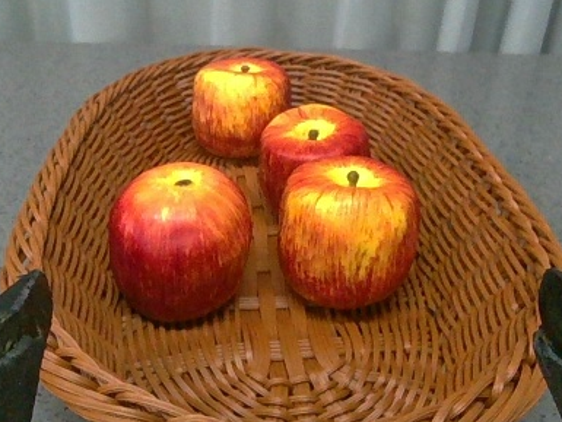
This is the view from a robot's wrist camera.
**how far ahead of the gripper tips is the red-and-yellow apple at (180, 228) along its axis
Options: 0.224 m | 0.128 m**
0.128 m

**I'm aiming for the red-and-yellow apple at (180, 228): left or right from here?
Options: left | right**
left

